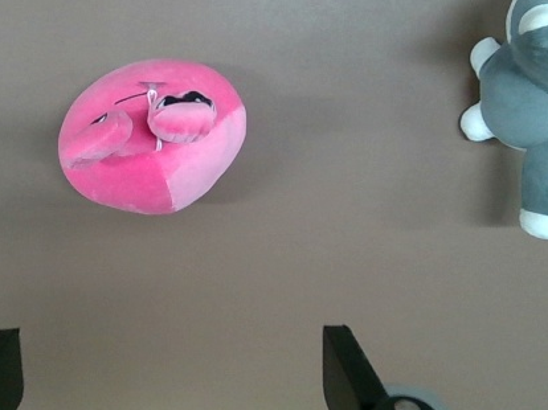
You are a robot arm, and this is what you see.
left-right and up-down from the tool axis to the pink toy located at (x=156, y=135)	left 1.0 in, up 1.7 in
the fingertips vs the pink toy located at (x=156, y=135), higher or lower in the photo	lower
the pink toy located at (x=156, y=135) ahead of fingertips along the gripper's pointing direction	9.7 in
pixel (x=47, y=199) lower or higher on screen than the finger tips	higher
